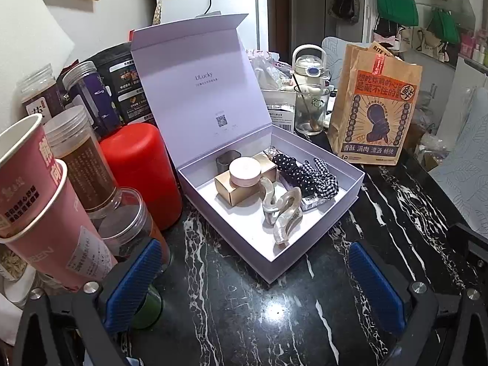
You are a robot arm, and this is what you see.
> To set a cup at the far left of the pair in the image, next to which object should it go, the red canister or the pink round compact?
the red canister
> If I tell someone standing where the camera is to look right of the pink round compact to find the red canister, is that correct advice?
no
